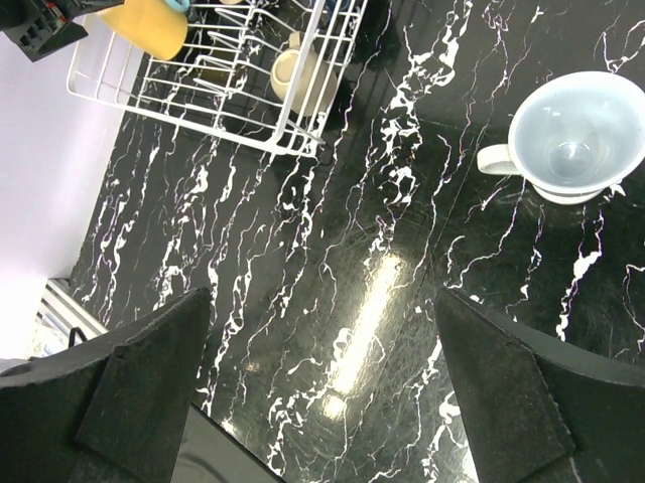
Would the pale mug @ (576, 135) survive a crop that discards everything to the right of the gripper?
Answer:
no
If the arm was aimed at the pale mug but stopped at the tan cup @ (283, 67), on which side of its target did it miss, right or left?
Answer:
left
